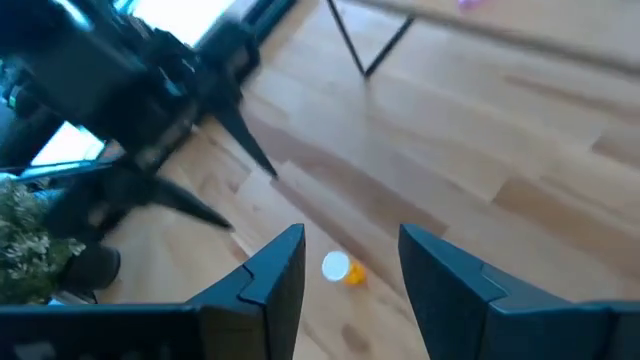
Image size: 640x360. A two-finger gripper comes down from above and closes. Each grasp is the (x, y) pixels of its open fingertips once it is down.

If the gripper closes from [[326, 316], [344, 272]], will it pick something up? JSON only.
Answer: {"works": false, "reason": "finger_hits_object"}

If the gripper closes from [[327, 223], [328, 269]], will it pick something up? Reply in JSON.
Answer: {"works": false, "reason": "finger_hits_object"}

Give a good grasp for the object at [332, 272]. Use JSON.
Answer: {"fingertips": [[336, 292], [354, 248]]}

